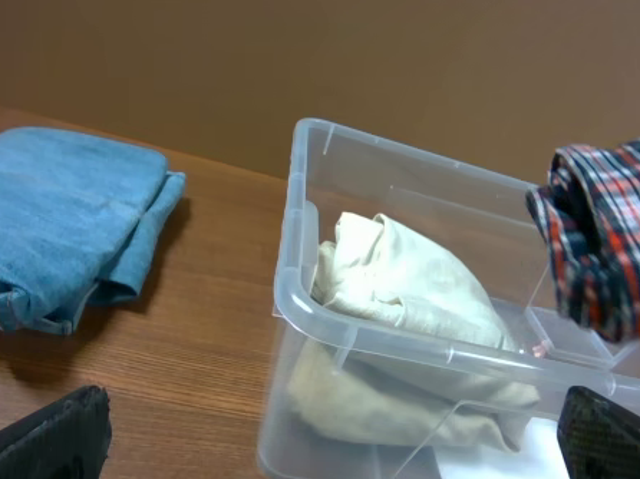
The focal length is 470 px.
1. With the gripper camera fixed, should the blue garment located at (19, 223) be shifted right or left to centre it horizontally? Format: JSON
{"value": "right"}
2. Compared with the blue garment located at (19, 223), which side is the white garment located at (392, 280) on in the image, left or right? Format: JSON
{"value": "right"}
